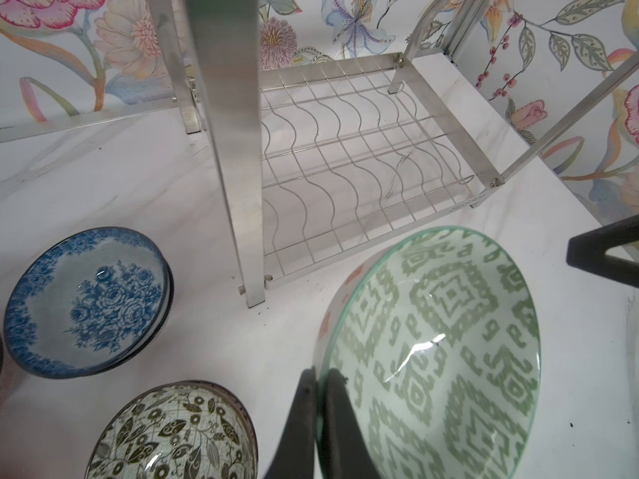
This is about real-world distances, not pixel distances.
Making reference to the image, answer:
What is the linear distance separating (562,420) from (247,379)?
37.9cm

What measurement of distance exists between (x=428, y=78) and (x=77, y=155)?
632 mm

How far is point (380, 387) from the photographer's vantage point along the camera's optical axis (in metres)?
0.128

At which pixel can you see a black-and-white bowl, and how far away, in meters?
(178, 432), 0.235 meters

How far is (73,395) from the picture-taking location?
25.3 centimetres

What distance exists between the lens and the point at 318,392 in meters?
0.084

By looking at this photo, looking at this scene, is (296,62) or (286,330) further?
(296,62)

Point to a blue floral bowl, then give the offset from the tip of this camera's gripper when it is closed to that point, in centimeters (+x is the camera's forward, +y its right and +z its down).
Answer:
(82, 302), offset (15.9, -22.4, 0.7)

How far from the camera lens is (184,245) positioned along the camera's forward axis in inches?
12.89

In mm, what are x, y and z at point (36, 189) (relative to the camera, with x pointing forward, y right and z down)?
(322, -337, -57)

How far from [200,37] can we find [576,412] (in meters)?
0.506

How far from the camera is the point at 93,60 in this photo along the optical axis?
35.6 centimetres

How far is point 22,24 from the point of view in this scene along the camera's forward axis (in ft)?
0.996

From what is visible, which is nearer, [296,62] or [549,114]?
[296,62]

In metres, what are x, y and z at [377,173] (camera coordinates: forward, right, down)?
(0.425, 0.092, -0.098)

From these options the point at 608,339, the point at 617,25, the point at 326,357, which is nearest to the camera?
the point at 326,357

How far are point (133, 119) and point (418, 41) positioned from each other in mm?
455

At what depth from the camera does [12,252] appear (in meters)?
0.290

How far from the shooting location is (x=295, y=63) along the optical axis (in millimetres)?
513
